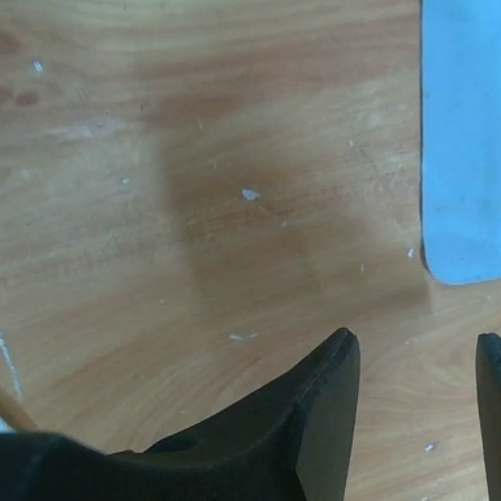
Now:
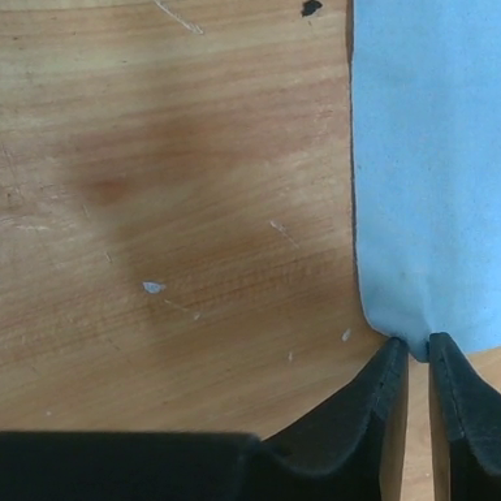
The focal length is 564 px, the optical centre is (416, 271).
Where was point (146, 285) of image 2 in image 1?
[245, 192]
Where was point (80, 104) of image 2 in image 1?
[200, 31]
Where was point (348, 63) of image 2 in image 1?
[419, 1]
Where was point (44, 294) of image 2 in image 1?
[164, 194]
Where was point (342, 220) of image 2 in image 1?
[411, 144]
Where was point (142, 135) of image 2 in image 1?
[247, 59]
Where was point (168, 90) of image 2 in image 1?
[270, 21]
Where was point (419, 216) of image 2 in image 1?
[479, 144]
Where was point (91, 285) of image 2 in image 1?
[201, 189]
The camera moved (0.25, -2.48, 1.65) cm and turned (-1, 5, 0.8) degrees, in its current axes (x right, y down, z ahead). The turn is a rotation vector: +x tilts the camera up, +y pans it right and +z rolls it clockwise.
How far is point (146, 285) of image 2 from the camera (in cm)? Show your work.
Match in image 1: (245, 192)
Lens distortion: small
With the camera's turn undone = (245, 192) rotated by (1, -5, -0.8) degrees = (188, 182)
Shift in y = 182 - 285 = -103 px
Pixels from centre = 182 - 271 = -89 px
Depth = (focal length × move down - pixels from centre × move ahead) / shift = (564 × (-2.48) - (-89) × 1.65) / (-103) = (-1398.72 - (-146.85)) / (-103) = -1251.87 / (-103) = 12.2 cm
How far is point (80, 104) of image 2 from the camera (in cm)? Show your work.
Match in image 1: (200, 31)
Lens distortion: small
With the camera's turn undone = (200, 31) rotated by (1, -5, -0.8) degrees = (136, 13)
Shift in y = 13 - 104 = -91 px
Pixels from centre = 13 - 271 = -258 px
Depth = (focal length × move down - pixels from centre × move ahead) / shift = (564 × (-2.48) - (-258) × 1.65) / (-91) = (-1398.72 - (-425.7)) / (-91) = -973.02 / (-91) = 10.7 cm
